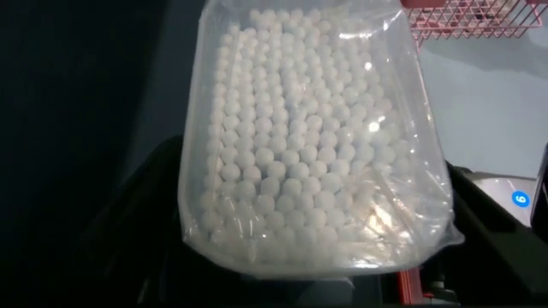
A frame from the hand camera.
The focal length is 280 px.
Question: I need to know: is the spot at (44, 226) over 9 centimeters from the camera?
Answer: Yes.

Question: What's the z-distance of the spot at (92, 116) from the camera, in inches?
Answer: It's 7.1 inches away.

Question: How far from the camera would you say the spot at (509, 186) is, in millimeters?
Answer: About 759 millimeters from the camera.

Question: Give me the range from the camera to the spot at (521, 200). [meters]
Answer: Depth: 0.752 meters.

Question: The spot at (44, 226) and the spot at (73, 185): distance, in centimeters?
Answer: Approximately 2.6 centimeters.

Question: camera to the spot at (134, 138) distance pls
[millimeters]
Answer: The camera is 173 millimeters from the spot at (134, 138).

